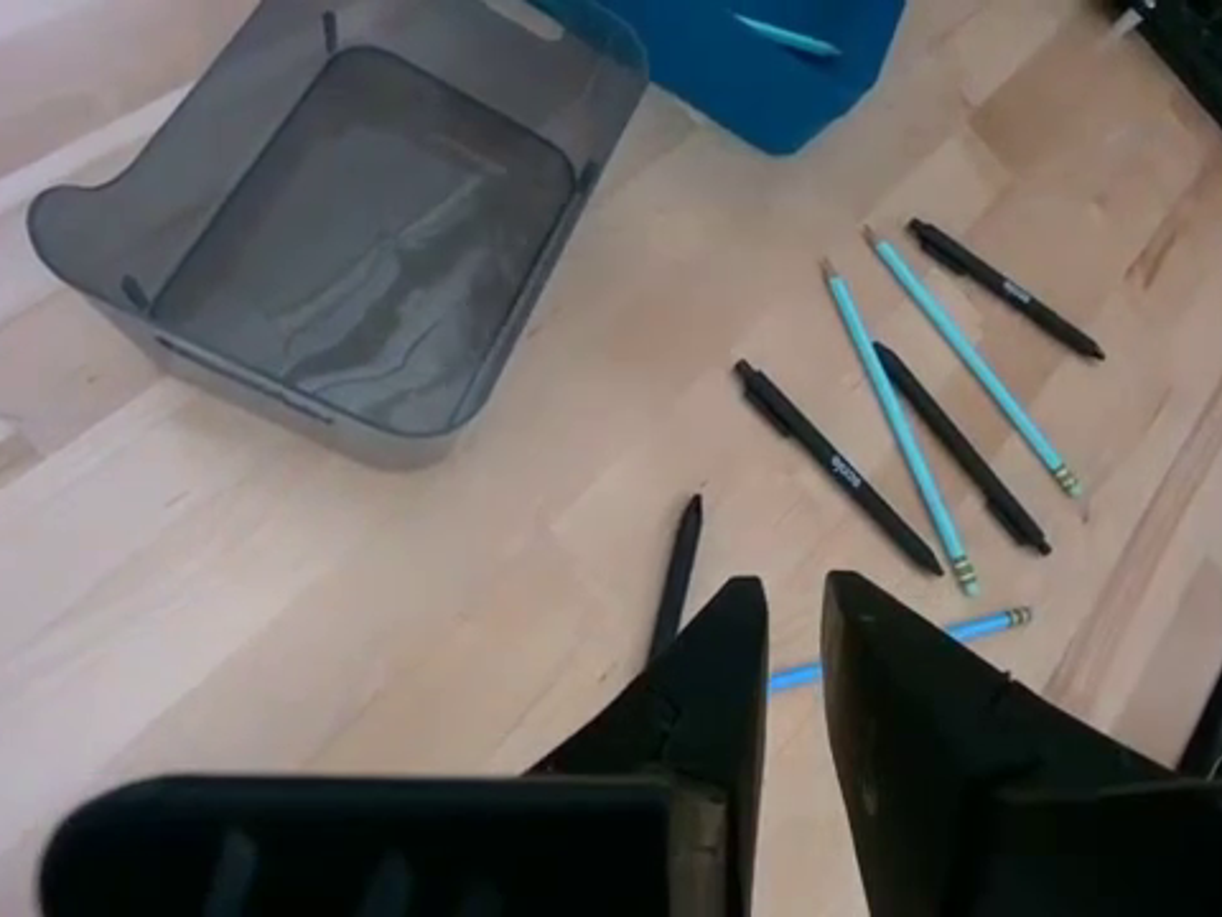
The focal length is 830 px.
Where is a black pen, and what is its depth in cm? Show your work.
Location: (767, 396)
Endpoints: (735, 367), (942, 575)
Apparent size = √((942 − 735)² + (575 − 367)²) = 293 px
True size ≈ 14.5 cm
Depth = focal length × true size / apparent size = 830 × 14.5 / 293 = 41.1 cm
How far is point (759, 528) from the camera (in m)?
0.385
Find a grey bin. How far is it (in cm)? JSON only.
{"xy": [314, 250], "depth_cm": 34.3}
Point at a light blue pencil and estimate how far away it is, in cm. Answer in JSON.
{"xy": [963, 571], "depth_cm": 41.7}
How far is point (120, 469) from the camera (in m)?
0.299
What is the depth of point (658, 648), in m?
0.350
